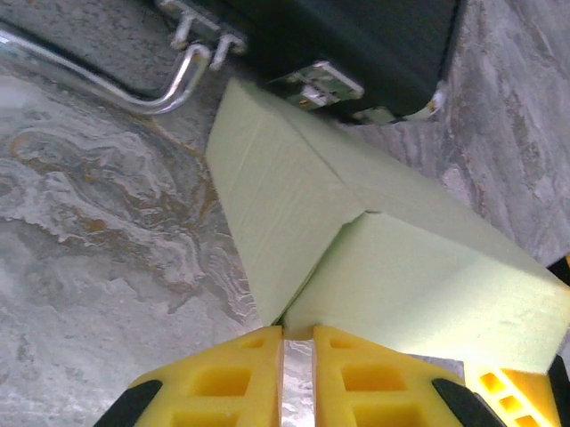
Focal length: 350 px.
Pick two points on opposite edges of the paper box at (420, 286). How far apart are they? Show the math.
Physical span: about 17.0 cm
Endpoints: (213, 180), (553, 355)
Apparent span = sqrt((553 - 213)^2 + (355 - 180)^2) = 382 px
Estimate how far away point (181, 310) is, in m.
0.164
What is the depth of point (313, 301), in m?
0.087
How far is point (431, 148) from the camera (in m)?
0.261
